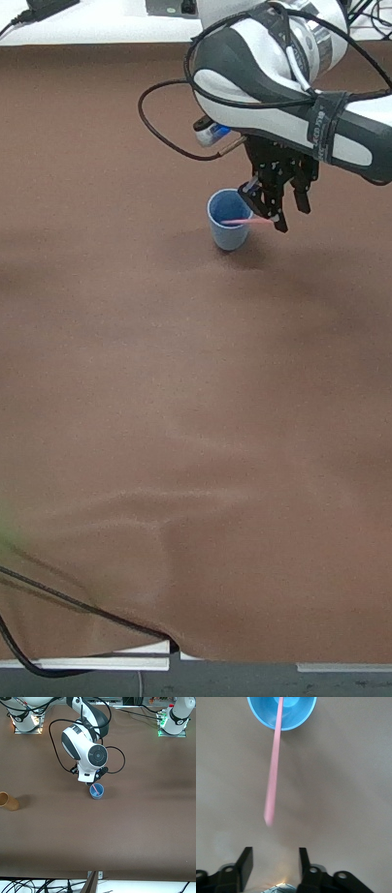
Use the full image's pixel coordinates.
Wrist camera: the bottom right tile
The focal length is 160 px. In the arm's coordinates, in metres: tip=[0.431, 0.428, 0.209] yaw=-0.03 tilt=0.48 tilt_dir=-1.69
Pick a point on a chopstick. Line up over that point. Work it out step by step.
Chopstick: at (272, 776)
Spot straight below the gripper: (285, 769)
Gap right in the image ≈ -0.005 m
Gap up in the image ≈ 0.069 m (measured parallel to the ground, though from here the point appears below the landing spot)
Image right, in the arm's axes = (cos(yaw), sin(yaw)) = (cos(-0.03), sin(-0.03)) = (1.000, -0.030)
Image up, in the arm's axes = (-sin(yaw), cos(yaw)) = (0.030, 1.000)
Move = gap right × image right + gap up × image up = -0.005 × (1.000, -0.030) + 0.069 × (0.030, 1.000) = (-0.003, 0.069) m
New position = tip + move = (0.431, 0.428) + (-0.003, 0.069) = (0.428, 0.497) m
Length of the move = √((-0.003)² + 0.069²) = 0.069 m
Lined up before moving (within 0.02 m)? 0.069 ≥ 0.02, so no
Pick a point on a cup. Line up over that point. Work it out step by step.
Cup: at (294, 713)
Spot straight below the gripper: (285, 769)
Gap right in the image ≈ 0.016 m
Gap up in the image ≈ 0.112 m
Image right, in the arm's axes = (cos(yaw), sin(yaw)) = (cos(-0.03), sin(-0.03)) = (1.000, -0.030)
Image up, in the arm's axes = (-sin(yaw), cos(yaw)) = (0.030, 1.000)
Move = gap right × image right + gap up × image up = 0.016 × (1.000, -0.030) + 0.112 × (0.030, 1.000) = (0.019, 0.112) m
New position = tip + move = (0.431, 0.428) + (0.019, 0.112) = (0.450, 0.540) m
Length of the move = √(0.019² + 0.112²) = 0.114 m
Lined up before moving (within 0.02 m)? 0.114 ≥ 0.02, so no
